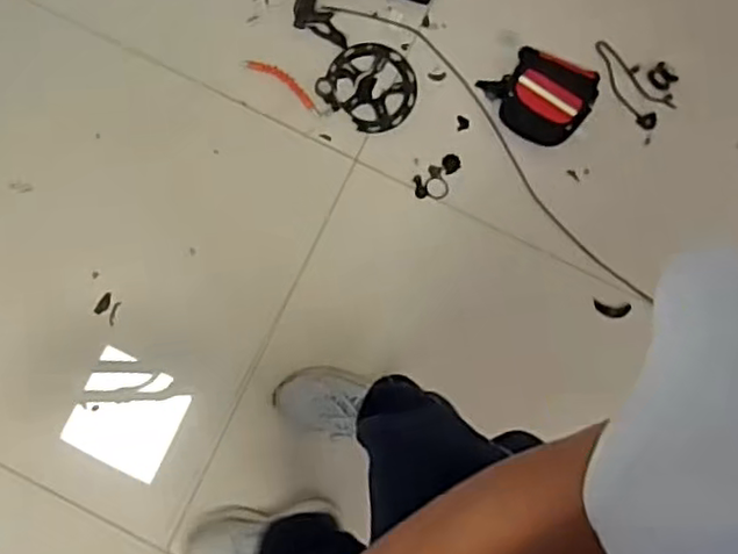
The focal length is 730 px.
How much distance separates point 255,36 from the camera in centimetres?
135.0

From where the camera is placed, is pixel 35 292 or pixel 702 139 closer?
pixel 35 292

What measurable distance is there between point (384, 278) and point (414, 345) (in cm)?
13.0

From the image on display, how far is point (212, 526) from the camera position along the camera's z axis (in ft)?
4.293

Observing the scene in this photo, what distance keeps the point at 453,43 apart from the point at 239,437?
850 mm

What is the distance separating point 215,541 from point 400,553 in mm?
955

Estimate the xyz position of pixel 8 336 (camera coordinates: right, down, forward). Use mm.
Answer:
(-664, 109, 1292)

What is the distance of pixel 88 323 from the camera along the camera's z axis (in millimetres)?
1321

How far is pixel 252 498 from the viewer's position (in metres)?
1.325

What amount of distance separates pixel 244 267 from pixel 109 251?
256mm

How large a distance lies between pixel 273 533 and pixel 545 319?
58.8 cm

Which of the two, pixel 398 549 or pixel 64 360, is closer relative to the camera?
pixel 398 549

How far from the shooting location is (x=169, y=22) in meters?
1.329

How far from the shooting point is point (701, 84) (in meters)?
1.483

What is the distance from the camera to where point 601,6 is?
146.7 cm

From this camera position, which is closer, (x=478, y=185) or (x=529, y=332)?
(x=529, y=332)

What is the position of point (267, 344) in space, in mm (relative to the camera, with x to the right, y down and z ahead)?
(-193, 120, 1368)

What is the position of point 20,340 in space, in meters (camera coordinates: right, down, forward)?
(-0.643, 0.117, 1.297)

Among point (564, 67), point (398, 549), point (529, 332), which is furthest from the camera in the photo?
point (564, 67)

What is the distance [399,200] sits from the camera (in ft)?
4.543

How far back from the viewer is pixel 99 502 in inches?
51.20

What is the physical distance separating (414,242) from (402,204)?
0.073 metres

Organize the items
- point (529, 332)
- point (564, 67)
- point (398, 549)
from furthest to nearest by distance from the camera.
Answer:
point (564, 67) > point (529, 332) > point (398, 549)
